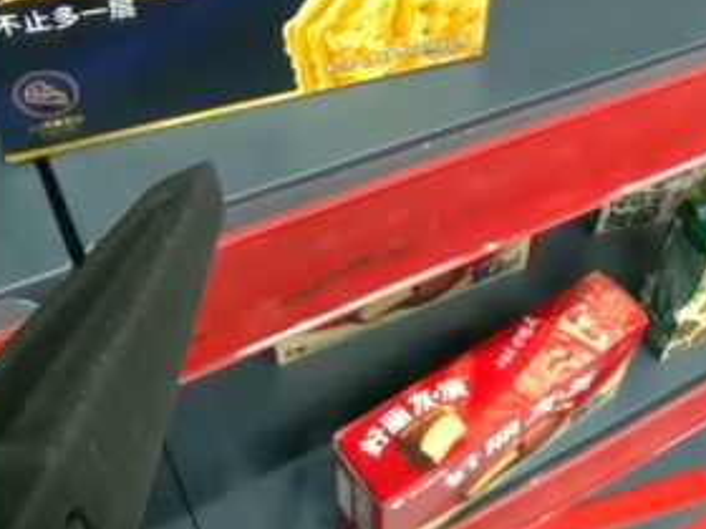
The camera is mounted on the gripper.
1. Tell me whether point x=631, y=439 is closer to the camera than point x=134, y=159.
nope
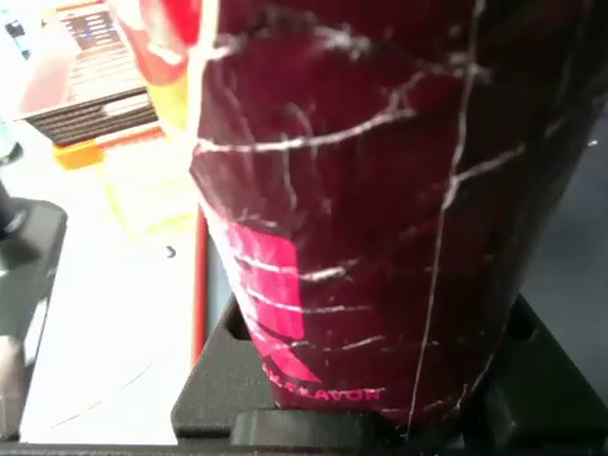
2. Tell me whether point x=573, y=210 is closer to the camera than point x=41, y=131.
yep
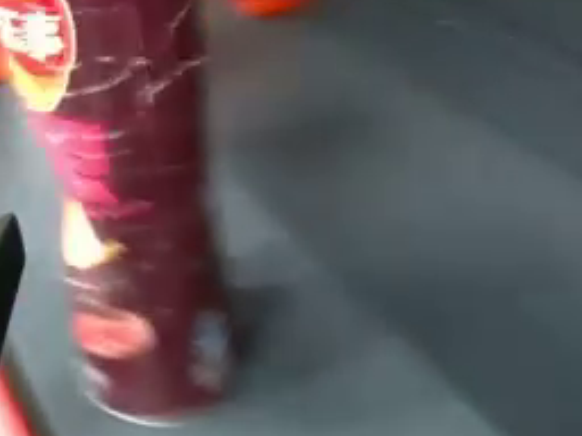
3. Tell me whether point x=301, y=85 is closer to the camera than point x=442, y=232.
nope
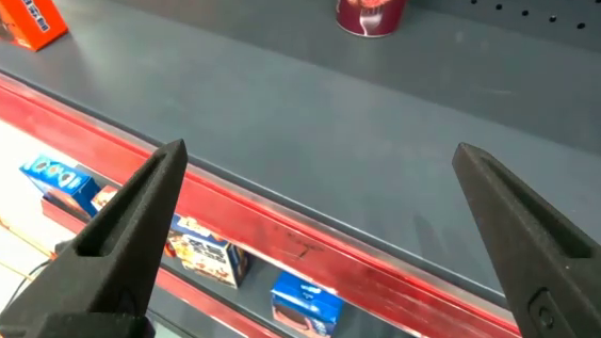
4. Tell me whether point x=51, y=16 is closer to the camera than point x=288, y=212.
nope
